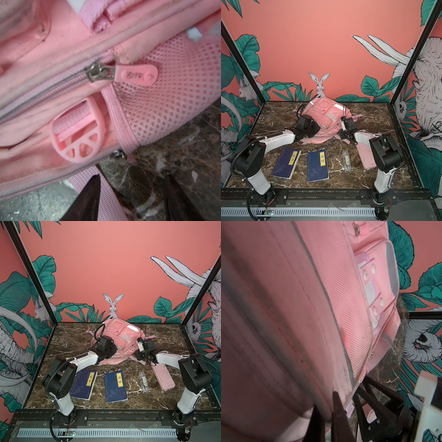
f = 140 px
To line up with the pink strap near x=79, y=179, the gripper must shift left.
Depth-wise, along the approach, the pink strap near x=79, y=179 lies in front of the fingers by 0.7in.
